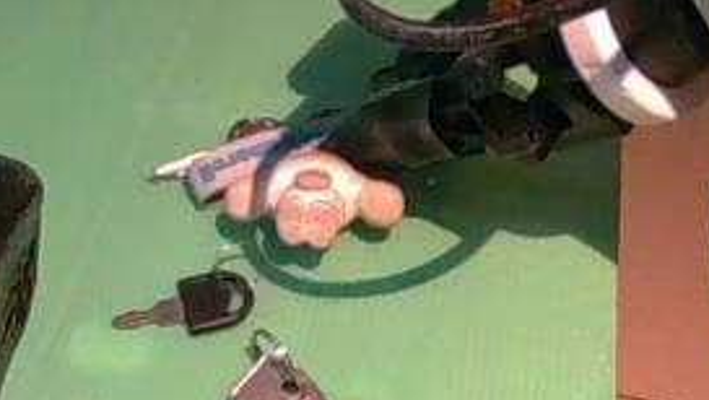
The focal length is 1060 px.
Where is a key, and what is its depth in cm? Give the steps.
Location: (216, 300)
Edge pixels: (113, 323), (249, 293)
Apparent size = √((249 - 113)² + (323 - 293)²) = 139 px
Real size ≈ 4.1 cm
Depth = focal length · real size / apparent size = 1060 · 4.1 / 139 = 31.3 cm
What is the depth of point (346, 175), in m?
0.33
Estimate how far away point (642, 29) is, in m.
0.28
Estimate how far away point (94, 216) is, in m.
0.33
